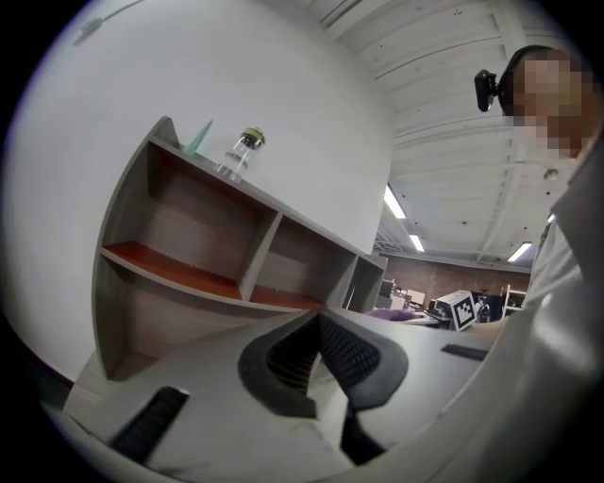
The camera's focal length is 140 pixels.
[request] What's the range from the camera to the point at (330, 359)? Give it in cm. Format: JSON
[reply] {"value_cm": 7.9}
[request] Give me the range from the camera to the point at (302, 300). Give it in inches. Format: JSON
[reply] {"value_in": 17.5}
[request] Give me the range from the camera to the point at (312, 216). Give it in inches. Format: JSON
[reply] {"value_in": 21.0}
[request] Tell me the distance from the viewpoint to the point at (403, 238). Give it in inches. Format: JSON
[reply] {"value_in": 164.7}
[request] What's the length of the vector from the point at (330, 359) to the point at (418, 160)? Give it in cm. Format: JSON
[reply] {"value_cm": 246.7}
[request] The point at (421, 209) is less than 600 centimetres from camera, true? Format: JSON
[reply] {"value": true}
